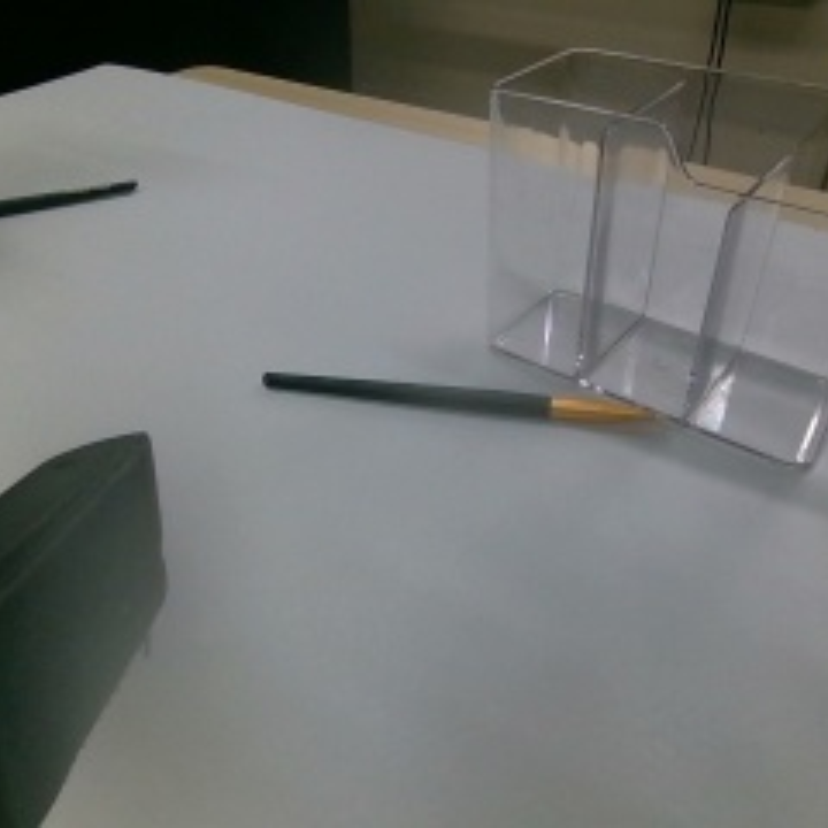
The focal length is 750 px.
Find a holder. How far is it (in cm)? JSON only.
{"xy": [708, 194], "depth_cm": 20.9}
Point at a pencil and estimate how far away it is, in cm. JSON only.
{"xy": [581, 408], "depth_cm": 26.2}
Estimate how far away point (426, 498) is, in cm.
23.8
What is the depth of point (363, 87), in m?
1.849
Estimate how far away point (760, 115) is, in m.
0.245
